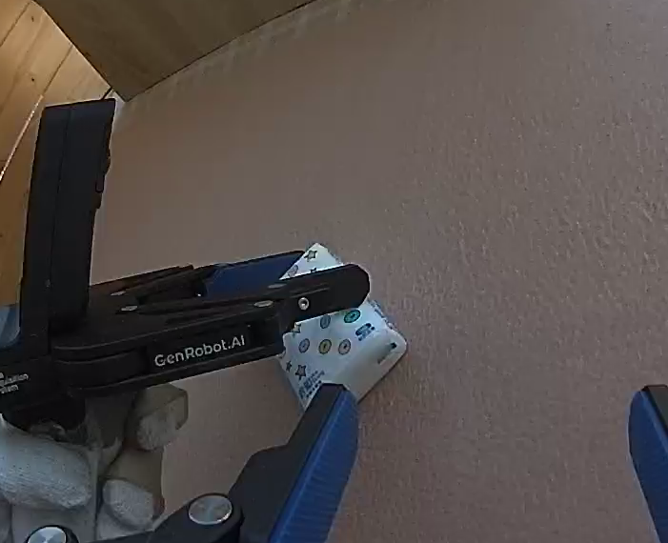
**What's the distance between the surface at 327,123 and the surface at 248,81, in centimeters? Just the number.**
14.7

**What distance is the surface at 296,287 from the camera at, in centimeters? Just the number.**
24.5

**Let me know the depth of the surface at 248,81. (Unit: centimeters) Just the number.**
49.9

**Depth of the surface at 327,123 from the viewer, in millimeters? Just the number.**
390

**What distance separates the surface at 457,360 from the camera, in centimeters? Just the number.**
25.2

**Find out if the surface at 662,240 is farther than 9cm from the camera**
Yes

